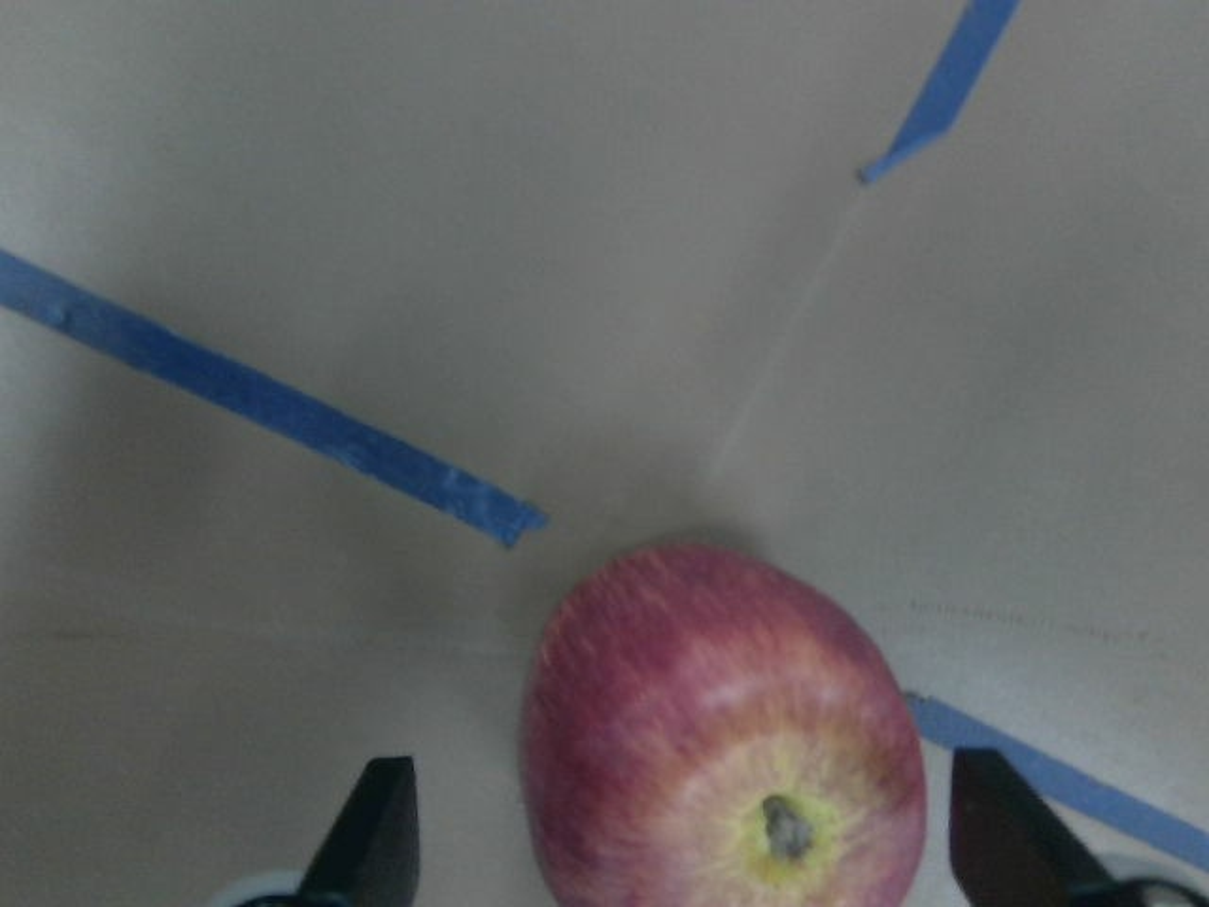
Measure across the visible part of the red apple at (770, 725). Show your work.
Real size ≈ 6.9 cm
Endpoints: (524, 725), (913, 725)
Size in pixels = 913 - 524 = 389 px
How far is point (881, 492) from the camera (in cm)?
20.1
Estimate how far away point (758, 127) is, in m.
0.182
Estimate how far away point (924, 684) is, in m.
0.211
